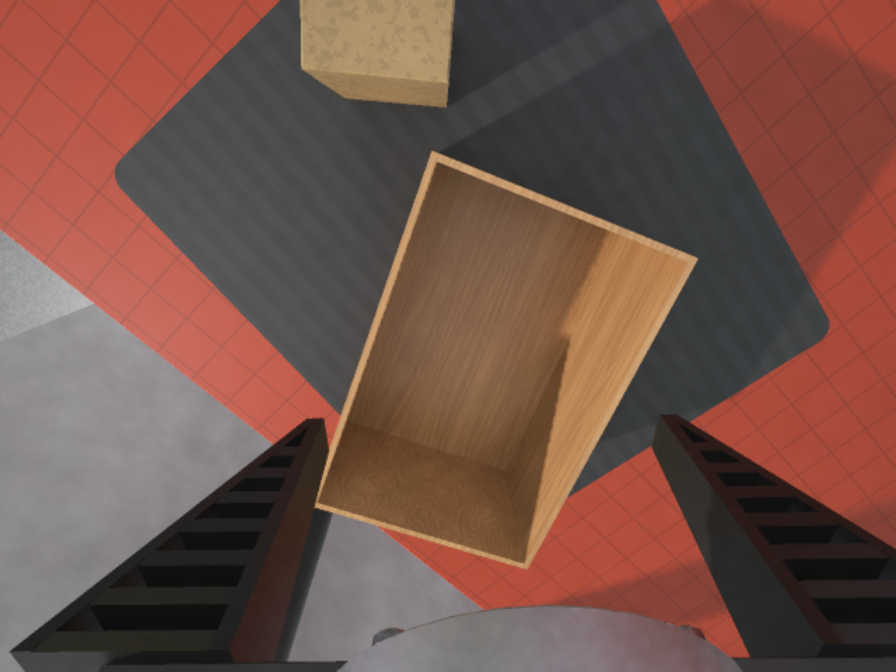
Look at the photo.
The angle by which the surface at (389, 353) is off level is 0°.
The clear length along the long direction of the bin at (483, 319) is 17 centimeters.
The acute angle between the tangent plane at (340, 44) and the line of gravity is 90°.
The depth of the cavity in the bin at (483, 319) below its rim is 8 centimeters.
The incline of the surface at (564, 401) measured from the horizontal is 90°.
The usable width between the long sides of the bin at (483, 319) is 11 centimeters.
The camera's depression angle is 70°.
